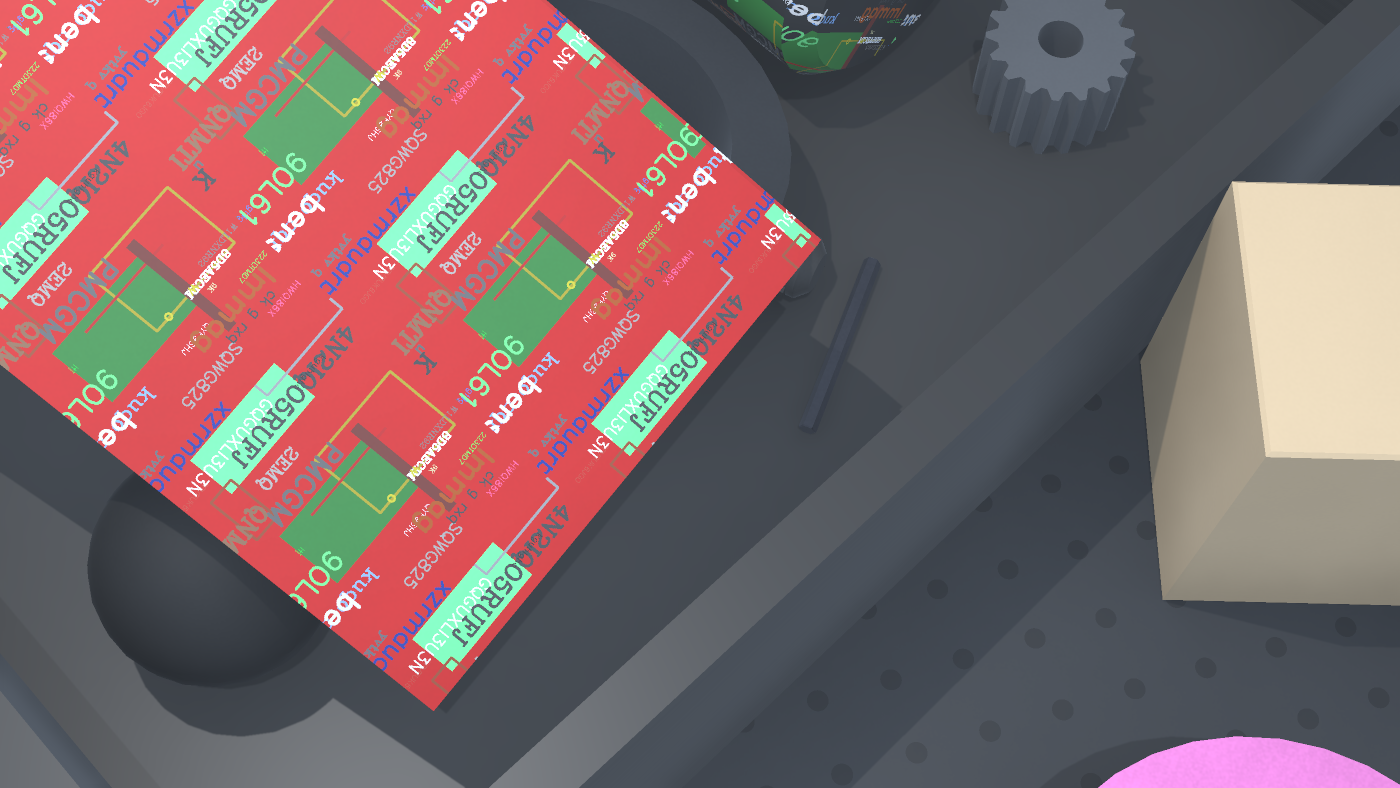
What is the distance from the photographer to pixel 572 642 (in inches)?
16.38

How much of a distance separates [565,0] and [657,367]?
0.374 ft

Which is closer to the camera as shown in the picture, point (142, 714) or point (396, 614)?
point (396, 614)

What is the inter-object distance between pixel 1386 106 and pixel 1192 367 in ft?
0.386

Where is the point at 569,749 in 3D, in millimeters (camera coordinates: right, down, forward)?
(-24, 64, 332)

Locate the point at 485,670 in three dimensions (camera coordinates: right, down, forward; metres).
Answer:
(-0.048, 0.062, 0.413)

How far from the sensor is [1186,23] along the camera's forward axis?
49.3 cm

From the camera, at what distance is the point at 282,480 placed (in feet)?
1.171

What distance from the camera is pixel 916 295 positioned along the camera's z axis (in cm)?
45.6

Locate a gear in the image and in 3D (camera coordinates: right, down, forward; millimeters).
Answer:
(1052, 70), at (88, -81, 457)

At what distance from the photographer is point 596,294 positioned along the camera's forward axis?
0.368 metres

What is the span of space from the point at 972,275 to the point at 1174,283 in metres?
0.055

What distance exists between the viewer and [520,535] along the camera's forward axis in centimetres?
36.5

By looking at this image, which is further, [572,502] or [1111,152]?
[1111,152]

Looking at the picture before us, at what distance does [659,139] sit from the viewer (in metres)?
0.370

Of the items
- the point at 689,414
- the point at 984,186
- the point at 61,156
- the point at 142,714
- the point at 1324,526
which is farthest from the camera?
the point at 984,186

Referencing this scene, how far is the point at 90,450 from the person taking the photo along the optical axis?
1.428 ft

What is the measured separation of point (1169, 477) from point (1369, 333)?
7.2 centimetres
